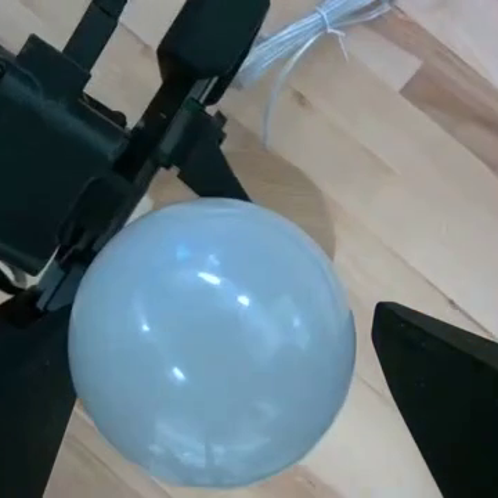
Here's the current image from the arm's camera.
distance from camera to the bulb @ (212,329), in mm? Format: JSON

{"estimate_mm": 86}

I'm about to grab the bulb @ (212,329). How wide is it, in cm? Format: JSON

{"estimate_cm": 5.9}

